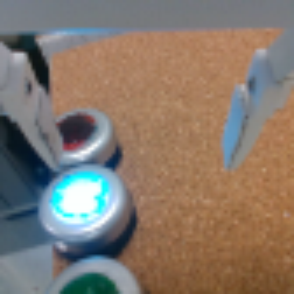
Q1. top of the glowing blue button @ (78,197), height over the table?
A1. 4.5 centimetres

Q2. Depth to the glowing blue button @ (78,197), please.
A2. 26.9 centimetres

